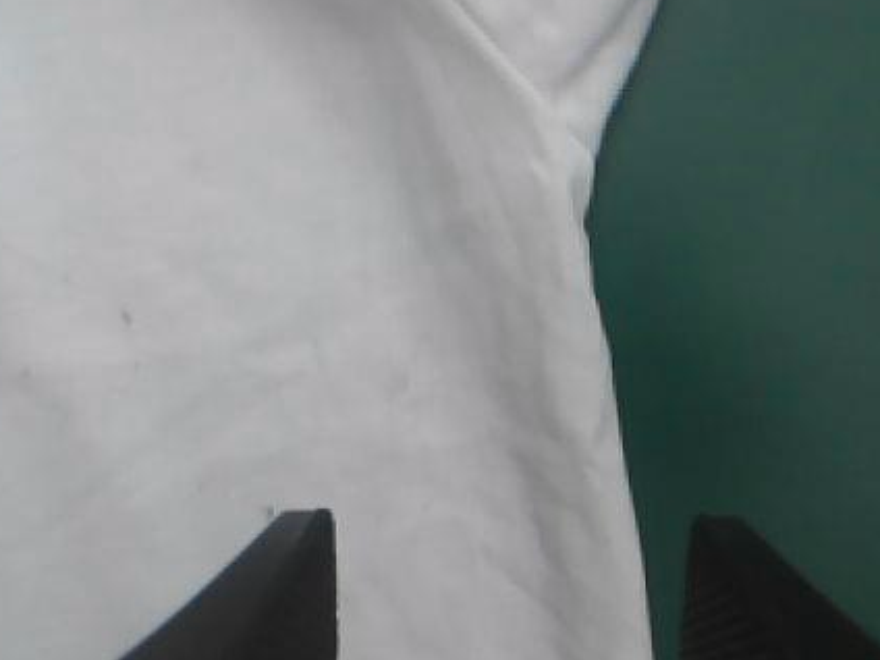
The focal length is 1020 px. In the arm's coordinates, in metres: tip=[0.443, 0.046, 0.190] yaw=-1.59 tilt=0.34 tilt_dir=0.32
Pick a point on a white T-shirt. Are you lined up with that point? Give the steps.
White T-shirt: at (216, 152)
Going straight down, the gripper lands at: (557, 446)
Gap right in the picture ≈ -0.078 m
Gap up in the picture ≈ 0.064 m
Picture right, in the arm's axes = (cos(yaw), sin(yaw)) = (cos(-1.59), sin(-1.59)) = (-0.019, -1.000)
Picture up, in the arm's axes = (-sin(yaw), cos(yaw)) = (1.000, -0.019)
Move = gap right × picture right + gap up × picture up = -0.078 × (-0.019, -1.000) + 0.064 × (1.000, -0.019) = (0.065, 0.077) m
Goal = tip + move = (0.443, 0.046) + (0.065, 0.077) = (0.508, 0.123) m
Length of the move = √(0.065² + 0.077²) = 0.101 m
Lined up (within 0.02 m)? 0.101 ≥ 0.02, so no
